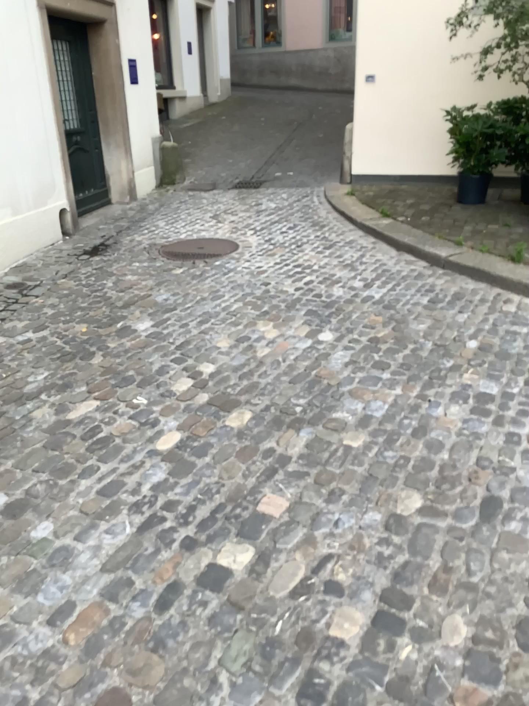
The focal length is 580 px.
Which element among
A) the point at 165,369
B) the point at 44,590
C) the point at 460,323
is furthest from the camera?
the point at 460,323

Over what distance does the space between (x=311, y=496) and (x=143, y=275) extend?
9.43 ft

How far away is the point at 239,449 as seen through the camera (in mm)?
2395

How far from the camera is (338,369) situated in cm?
301

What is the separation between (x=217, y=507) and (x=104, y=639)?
591 mm

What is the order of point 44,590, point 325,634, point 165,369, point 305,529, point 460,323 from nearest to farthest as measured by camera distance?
point 325,634, point 44,590, point 305,529, point 165,369, point 460,323

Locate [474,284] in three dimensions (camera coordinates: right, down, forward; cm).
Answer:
(152, -44, 415)

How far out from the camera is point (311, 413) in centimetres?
263

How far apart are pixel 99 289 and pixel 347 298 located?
1.84m

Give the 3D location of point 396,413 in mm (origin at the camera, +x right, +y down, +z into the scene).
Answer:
(604, 310, 2609)

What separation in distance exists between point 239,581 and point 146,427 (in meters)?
0.98

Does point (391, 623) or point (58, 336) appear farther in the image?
point (58, 336)

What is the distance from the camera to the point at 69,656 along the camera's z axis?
1.57 metres

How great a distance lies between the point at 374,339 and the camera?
10.9ft

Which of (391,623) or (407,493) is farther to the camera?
(407,493)

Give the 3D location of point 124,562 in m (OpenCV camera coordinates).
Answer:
(-0.45, 0.70, 1.86)

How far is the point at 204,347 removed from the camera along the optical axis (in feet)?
10.8

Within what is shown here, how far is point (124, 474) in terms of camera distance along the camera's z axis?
2.27 metres

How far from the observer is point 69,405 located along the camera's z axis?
2768mm

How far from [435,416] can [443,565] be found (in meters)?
0.88

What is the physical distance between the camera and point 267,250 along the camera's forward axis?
4879mm

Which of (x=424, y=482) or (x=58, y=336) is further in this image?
(x=58, y=336)

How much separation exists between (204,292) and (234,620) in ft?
8.99
